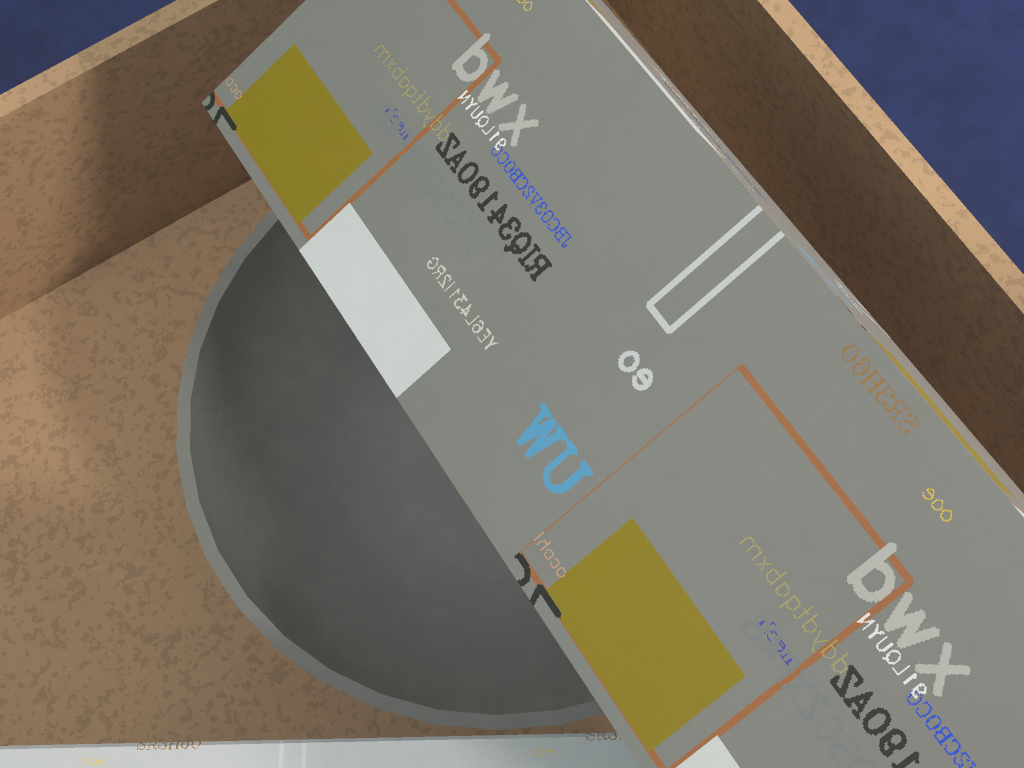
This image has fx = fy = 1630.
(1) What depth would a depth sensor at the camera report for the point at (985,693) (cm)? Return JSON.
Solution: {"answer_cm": 22.9}
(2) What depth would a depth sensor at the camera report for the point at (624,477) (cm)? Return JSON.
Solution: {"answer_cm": 26.0}
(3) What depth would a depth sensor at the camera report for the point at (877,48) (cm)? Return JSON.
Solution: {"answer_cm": 44.3}
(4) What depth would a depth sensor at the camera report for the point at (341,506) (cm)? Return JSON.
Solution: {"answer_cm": 39.1}
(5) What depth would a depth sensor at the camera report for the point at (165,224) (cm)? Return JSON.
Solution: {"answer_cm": 43.3}
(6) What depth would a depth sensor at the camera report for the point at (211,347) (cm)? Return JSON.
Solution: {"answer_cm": 37.0}
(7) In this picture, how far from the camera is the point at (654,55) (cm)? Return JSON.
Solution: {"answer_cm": 44.2}
